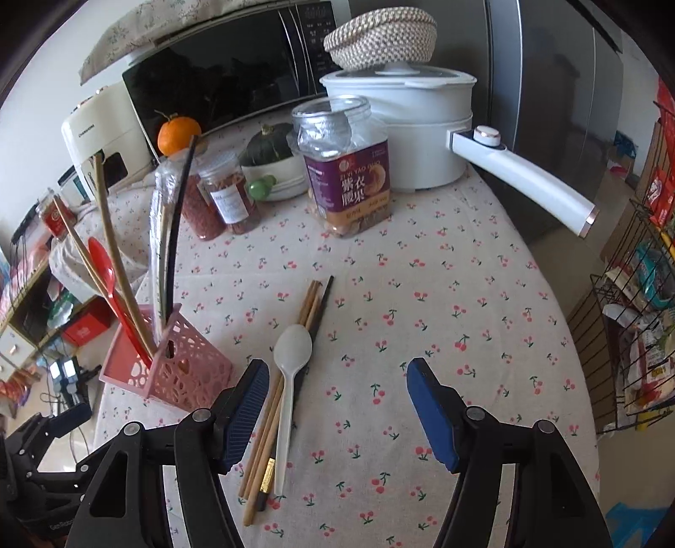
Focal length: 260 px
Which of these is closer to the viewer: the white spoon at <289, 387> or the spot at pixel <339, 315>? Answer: white spoon at <289, 387>
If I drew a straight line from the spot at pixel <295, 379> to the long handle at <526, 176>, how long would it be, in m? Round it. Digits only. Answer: 0.32
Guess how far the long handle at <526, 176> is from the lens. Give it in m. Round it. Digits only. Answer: 0.20
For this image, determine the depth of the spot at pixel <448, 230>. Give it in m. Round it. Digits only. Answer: 0.30
